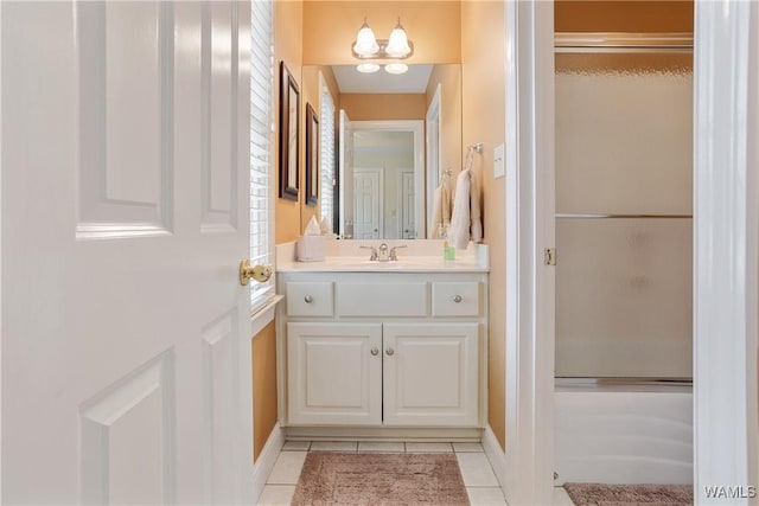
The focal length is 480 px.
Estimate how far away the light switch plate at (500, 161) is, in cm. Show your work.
Edges: (499, 144), (499, 178)
Real size ≈ 12.9 cm
Size in pixels = 178 − 144 = 34 px
Distance from the camera = focal length × real size ÷ size in pixels = 480 × 12.9 ÷ 34 = 182.1 cm
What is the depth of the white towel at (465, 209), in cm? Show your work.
Edges: (465, 169), (465, 248)
Real size ≈ 36.6 cm
Size in pixels = 248 − 169 = 79 px
Distance from the camera = focal length × real size ÷ size in pixels = 480 × 36.6 ÷ 79 = 222.4 cm
